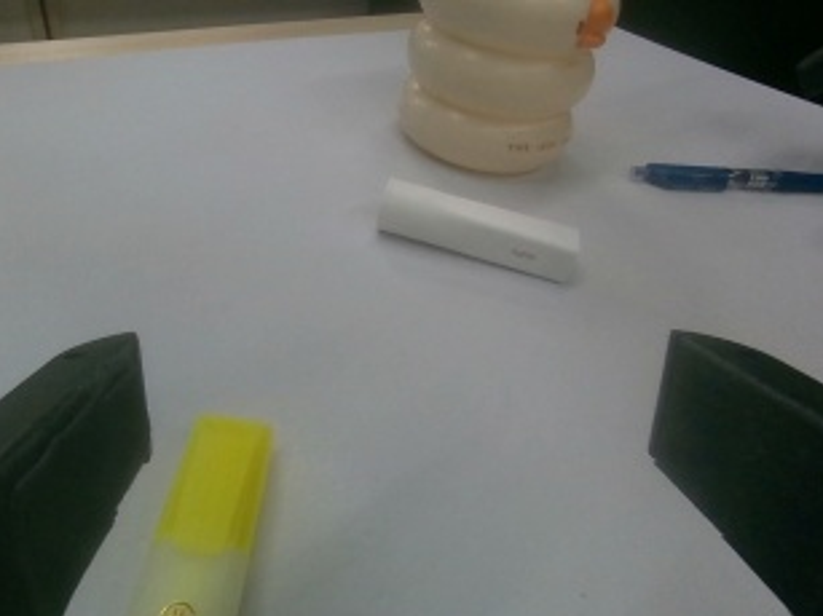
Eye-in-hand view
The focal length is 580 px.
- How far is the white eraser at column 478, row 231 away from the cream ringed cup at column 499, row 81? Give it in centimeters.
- It's about 8.9 cm.
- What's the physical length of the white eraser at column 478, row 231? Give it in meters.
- About 0.088 m, I think.
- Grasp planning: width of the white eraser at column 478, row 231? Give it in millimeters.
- Approximately 24 mm.
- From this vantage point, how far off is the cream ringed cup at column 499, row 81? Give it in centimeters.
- Around 28.9 cm.
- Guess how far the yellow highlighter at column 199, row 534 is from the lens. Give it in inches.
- I'd say 5.6 in.
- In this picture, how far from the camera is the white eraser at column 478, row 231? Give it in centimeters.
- 25.5 cm from the camera.
